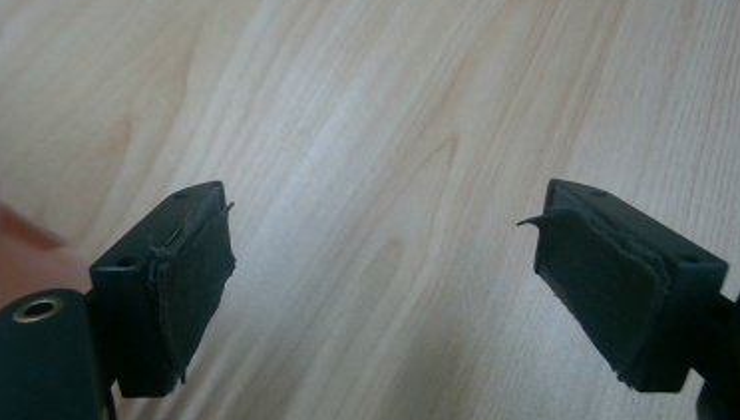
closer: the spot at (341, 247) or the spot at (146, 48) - the spot at (341, 247)
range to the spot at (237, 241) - 6.1 inches
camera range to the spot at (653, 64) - 7.2 inches
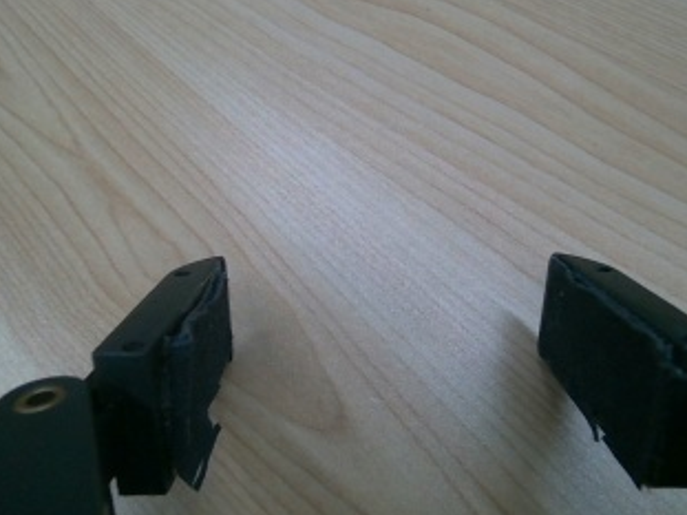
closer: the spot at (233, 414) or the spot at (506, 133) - the spot at (233, 414)
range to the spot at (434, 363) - 4.2 inches
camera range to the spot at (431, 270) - 4.7 inches
